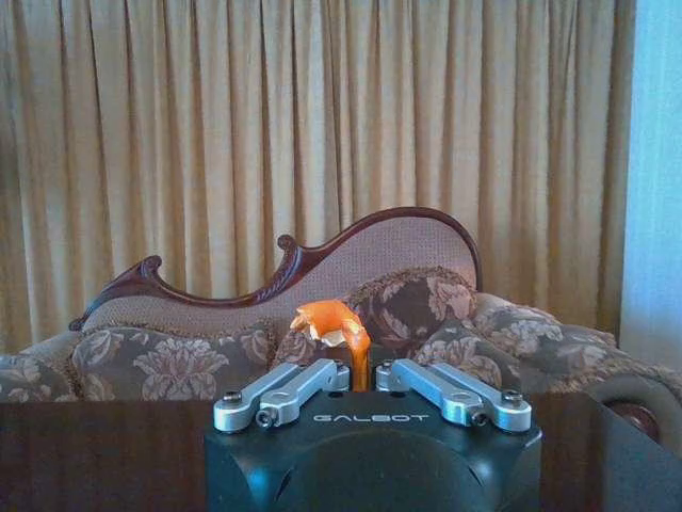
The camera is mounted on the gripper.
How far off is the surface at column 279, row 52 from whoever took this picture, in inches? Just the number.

83.6

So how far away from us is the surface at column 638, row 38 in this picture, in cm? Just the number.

177.7

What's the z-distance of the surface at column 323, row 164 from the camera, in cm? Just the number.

215.5

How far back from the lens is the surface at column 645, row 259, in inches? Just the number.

68.9

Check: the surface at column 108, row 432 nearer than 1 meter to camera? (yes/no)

Yes.

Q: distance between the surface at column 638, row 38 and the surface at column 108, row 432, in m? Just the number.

2.326

